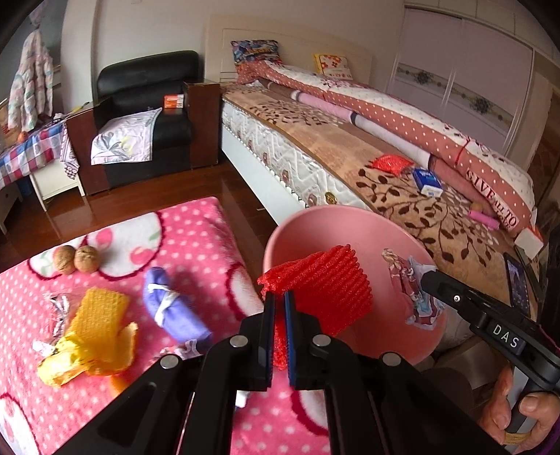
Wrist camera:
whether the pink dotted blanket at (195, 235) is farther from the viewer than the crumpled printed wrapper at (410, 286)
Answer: Yes.
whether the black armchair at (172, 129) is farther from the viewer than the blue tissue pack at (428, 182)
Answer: Yes.
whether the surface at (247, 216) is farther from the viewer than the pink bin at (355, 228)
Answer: Yes.
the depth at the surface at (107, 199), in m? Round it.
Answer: The depth is 1.04 m.
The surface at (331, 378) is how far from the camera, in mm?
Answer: It's 57 mm away.
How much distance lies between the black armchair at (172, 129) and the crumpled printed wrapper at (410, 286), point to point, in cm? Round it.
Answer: That's roughly 129 cm.
